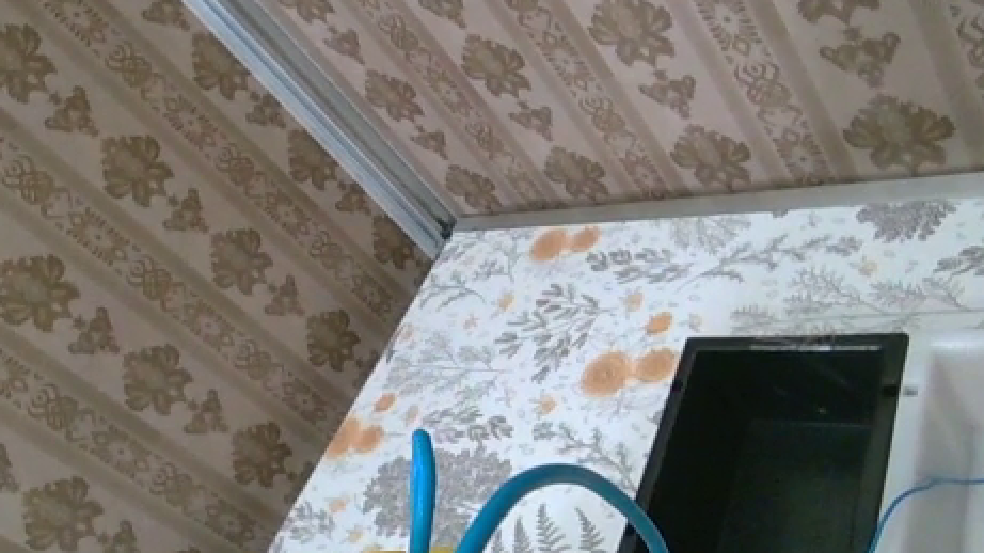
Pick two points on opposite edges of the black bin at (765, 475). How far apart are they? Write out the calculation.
True size ~ 11.6 cm
Edge pixels: (640, 489), (876, 523)
Size in the image = sqrt((876 - 640)**2 + (523 - 489)**2) = 238 px
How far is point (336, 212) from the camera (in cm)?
90.1
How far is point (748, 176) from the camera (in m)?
0.672
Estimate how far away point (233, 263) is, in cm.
82.3
